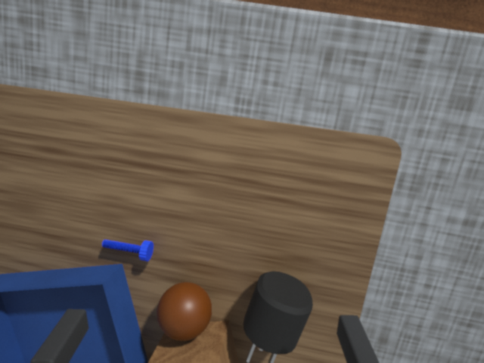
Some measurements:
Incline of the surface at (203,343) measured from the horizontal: 90 deg
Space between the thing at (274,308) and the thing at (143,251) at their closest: 6.6 cm
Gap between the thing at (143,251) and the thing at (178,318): 2.1 cm
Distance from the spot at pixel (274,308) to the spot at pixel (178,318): 5.5 cm
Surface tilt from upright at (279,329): 86 deg
